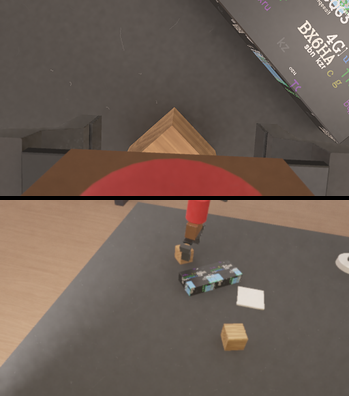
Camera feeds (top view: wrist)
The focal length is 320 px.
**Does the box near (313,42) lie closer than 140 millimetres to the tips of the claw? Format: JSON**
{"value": true}

